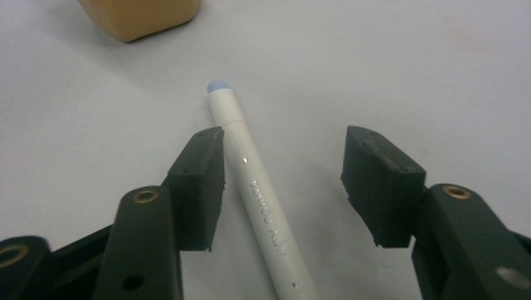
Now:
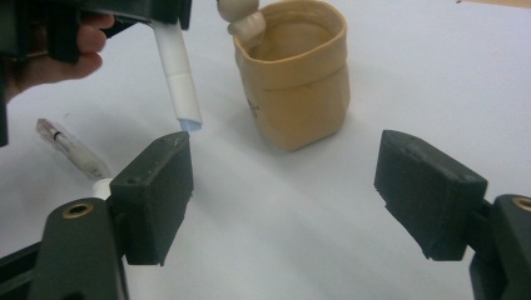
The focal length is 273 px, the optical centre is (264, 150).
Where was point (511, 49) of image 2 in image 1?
out of view
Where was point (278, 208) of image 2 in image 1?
[100, 104]
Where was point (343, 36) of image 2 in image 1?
out of view
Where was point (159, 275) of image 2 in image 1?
out of view
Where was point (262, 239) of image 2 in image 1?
[71, 140]
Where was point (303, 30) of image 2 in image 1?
out of view
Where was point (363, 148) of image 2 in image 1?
[216, 39]
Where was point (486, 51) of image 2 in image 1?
out of view
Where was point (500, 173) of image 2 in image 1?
[348, 62]
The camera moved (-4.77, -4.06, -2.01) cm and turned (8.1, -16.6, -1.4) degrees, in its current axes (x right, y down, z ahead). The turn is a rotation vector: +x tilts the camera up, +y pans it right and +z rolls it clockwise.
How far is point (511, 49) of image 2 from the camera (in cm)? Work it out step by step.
Match in image 1: out of view, so can't triangulate
Estimated depth ≈ 22.1 cm
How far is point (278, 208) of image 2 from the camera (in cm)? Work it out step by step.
Match in image 1: (100, 104)
Lens distortion: small
Corrected for the turn = (100, 104) rotated by (-8.1, 16.6, 1.4) degrees = (196, 144)
Shift in x = 196 - 278 = -82 px
Pixels from centre = 196 - 264 = -68 px
Depth = (focal length · move right - pixels from centre · move ahead) / shift = (273 · (-4.77) - (-68) · (-2.01)) / (-82) = (-1302.21 - 136.68) / (-82) = -1438.89 / (-82) = 17.5 cm
